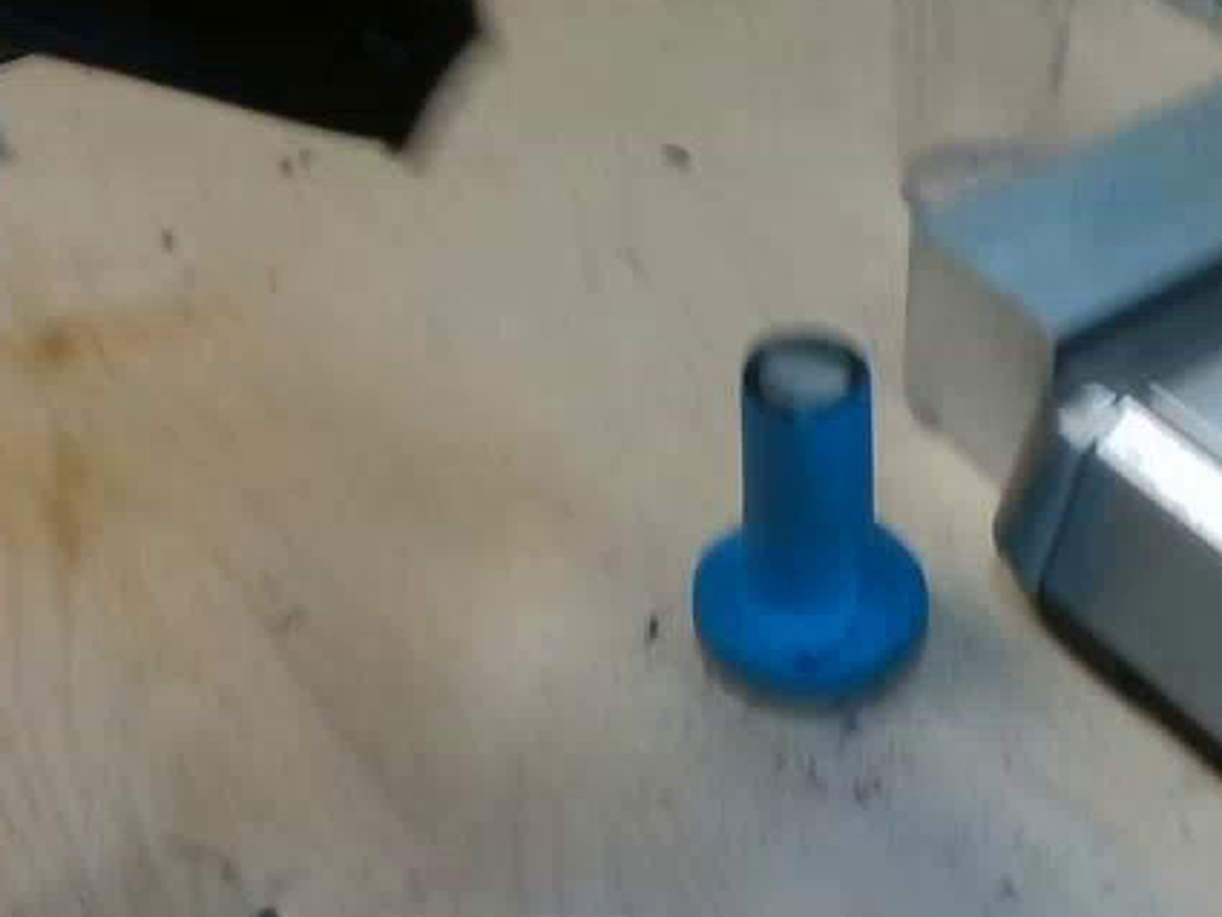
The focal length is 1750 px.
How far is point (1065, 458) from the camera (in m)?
0.353
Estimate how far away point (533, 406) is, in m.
0.436
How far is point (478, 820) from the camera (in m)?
0.351
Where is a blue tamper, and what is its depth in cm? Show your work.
Position in the image: (809, 599)
Opposite edges: (810, 334), (810, 697)
Size in the image = 697 - 334 = 363 px
Real size: about 7.4 cm
Distance from the camera = focal length * real size / size in the image = 1750 * 7.4 / 363 = 35.7 cm
